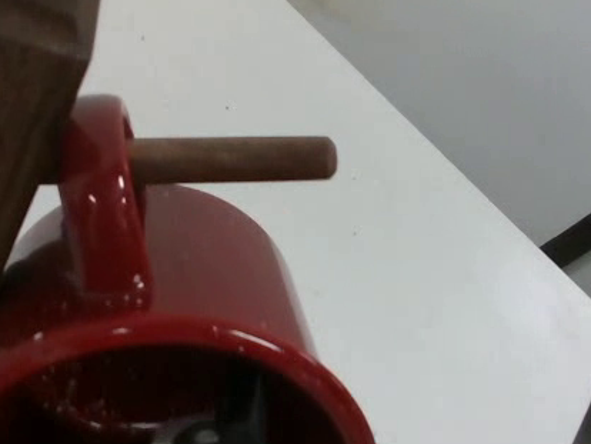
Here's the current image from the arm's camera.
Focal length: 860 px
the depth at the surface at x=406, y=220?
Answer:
0.600 metres.
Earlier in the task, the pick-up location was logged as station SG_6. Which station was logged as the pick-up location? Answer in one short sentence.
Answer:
The pick-up location was logged as station SG_6.
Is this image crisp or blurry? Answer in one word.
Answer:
Blurry
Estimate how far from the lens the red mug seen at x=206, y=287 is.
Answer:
0.177 metres.
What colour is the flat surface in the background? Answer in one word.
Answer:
White
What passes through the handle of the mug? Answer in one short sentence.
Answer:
A brown wooden peg passes through the handle.
